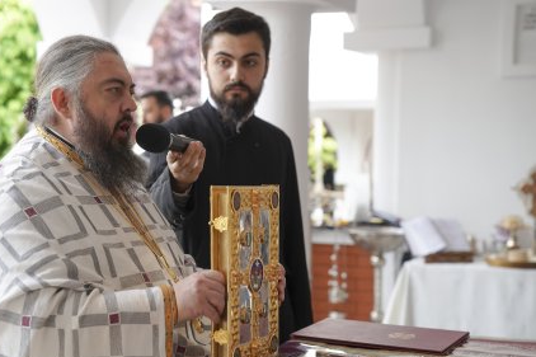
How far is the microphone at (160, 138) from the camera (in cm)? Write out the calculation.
Opposite edges: (135, 139), (192, 139)
Actual size across the view ≈ 14.8 cm
Size in pixels = 192 - 135 = 57 px
Focal length ≈ 970 px
Distance from the camera = focal length × actual size / size in pixels = 970 × 14.8 / 57 = 251.9 cm
